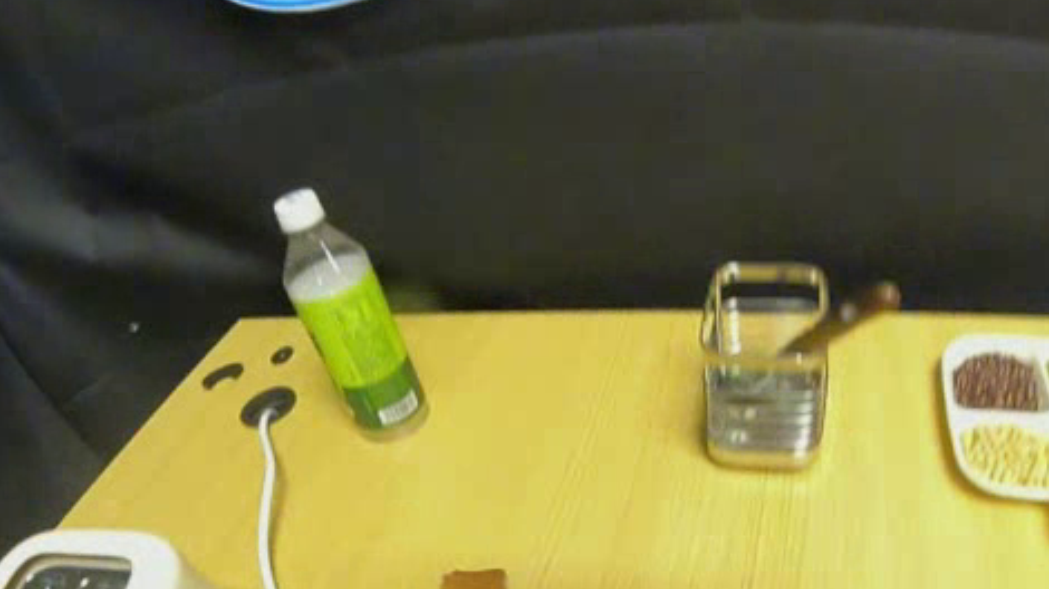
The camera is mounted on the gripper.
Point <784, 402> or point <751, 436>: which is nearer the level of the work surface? point <751, 436>
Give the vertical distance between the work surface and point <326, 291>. 149 millimetres
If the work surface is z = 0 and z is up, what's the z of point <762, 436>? 25 millimetres
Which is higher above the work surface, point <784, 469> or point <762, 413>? point <762, 413>
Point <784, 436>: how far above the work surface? 26 millimetres
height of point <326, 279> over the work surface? 157 millimetres
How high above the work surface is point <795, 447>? 20 millimetres
